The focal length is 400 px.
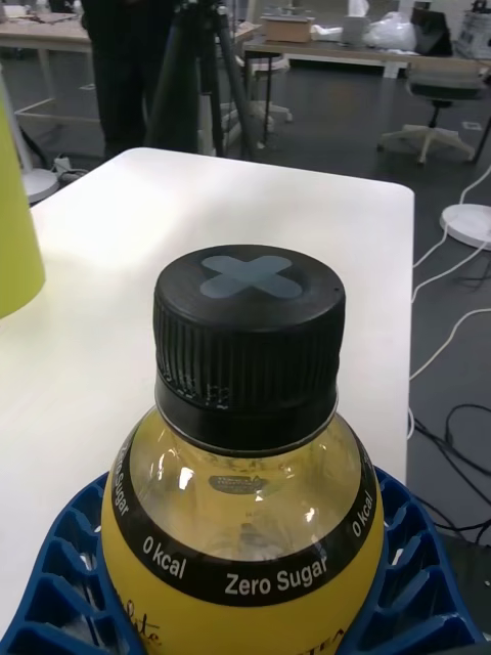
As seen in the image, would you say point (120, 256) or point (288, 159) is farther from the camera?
point (288, 159)

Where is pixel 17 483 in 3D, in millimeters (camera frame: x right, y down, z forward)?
(-174, 119, 308)

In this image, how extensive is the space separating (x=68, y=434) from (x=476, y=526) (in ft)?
3.452

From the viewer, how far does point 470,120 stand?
361.5 centimetres

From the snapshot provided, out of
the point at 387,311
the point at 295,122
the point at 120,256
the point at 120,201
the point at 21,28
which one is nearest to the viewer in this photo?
the point at 387,311

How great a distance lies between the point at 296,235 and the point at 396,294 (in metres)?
0.179

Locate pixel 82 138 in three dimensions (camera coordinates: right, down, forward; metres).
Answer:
(-1.232, -1.458, 3.049)

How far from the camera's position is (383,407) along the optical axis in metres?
0.369

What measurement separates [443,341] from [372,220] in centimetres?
105.1

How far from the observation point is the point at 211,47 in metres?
1.253

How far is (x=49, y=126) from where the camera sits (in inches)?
131.27

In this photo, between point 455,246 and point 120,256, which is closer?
point 120,256

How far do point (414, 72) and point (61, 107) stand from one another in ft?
9.471

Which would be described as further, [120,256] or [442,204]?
[442,204]

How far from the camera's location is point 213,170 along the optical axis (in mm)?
790

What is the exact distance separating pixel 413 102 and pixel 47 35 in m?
3.569

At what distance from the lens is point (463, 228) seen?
6.794ft

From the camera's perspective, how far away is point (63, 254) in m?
0.553

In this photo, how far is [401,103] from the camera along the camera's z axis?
4142mm

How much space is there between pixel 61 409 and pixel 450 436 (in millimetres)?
1175

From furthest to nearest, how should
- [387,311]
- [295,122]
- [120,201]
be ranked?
1. [295,122]
2. [120,201]
3. [387,311]

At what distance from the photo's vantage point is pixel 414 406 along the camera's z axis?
128.1 centimetres

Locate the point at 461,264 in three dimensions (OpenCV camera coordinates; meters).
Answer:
(1.036, -0.309, 1.899)
